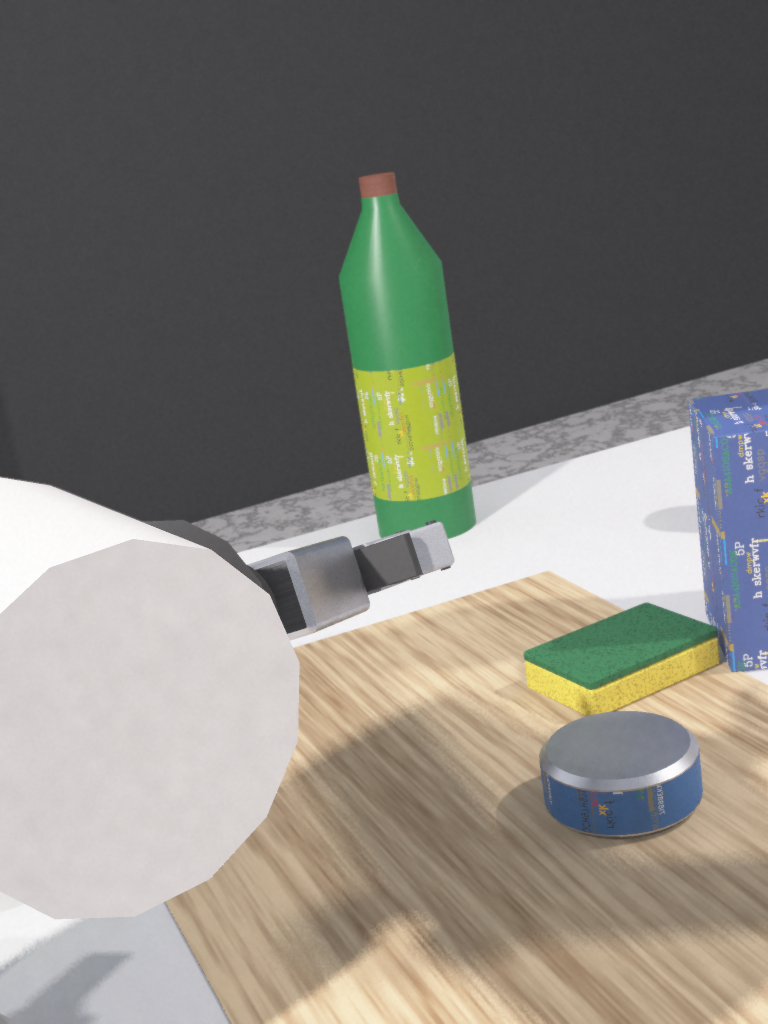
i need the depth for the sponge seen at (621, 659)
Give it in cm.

approx. 87.5 centimeters

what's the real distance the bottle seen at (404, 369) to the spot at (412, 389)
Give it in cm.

approx. 1.8 centimeters

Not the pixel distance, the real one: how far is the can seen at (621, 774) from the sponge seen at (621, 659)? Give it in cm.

approx. 16.0 centimeters

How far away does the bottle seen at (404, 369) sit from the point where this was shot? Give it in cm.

approx. 117.5 centimeters

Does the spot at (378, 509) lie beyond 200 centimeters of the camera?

no

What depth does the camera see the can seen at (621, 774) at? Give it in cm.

approx. 72.3 centimeters

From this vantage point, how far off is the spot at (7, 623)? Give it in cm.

approx. 36.4 centimeters

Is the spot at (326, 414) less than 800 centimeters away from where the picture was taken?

yes

